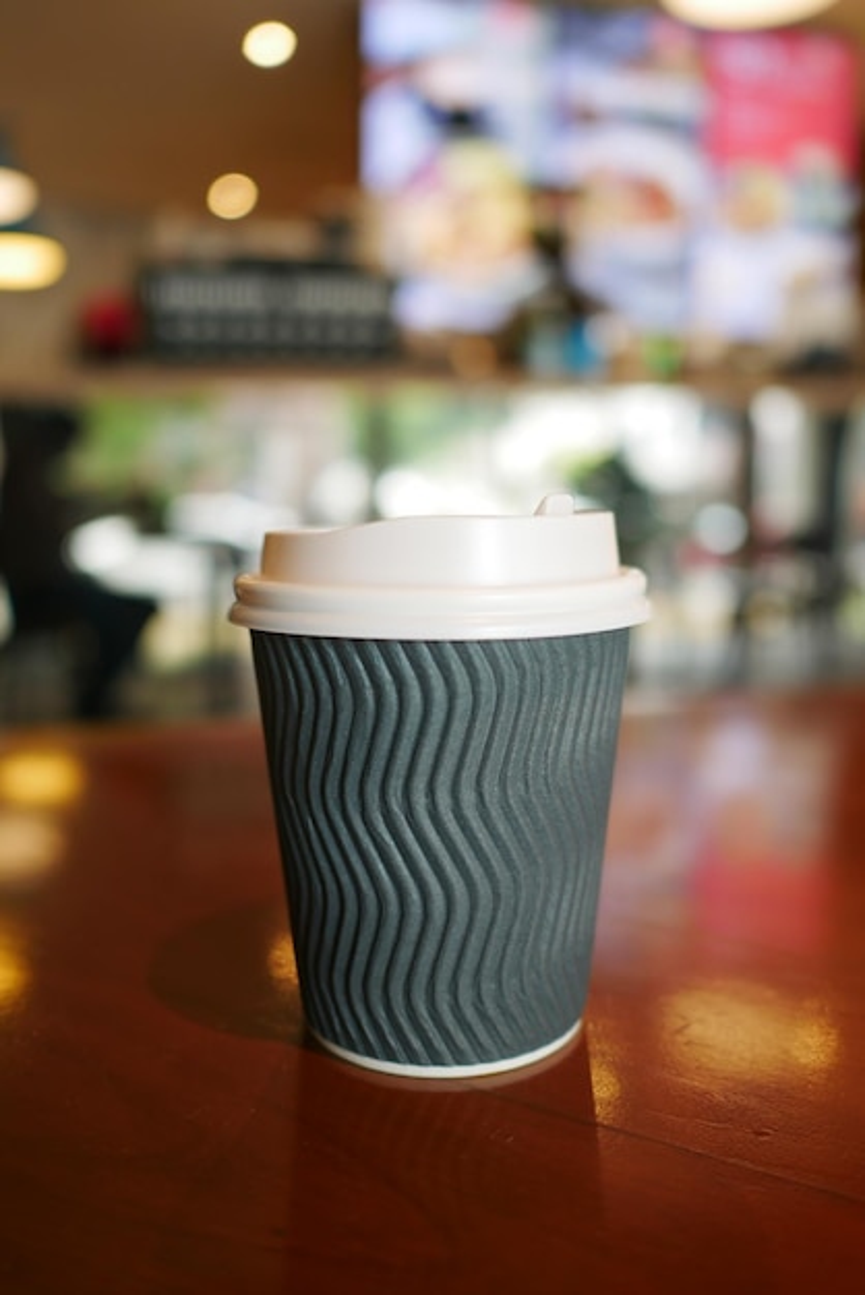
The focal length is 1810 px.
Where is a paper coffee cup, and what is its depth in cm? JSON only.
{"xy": [441, 774], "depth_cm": 36.8}
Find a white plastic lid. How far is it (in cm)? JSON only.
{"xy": [445, 578], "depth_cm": 36.1}
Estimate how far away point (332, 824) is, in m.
0.377
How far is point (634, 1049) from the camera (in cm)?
38.6
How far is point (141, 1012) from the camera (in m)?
0.404
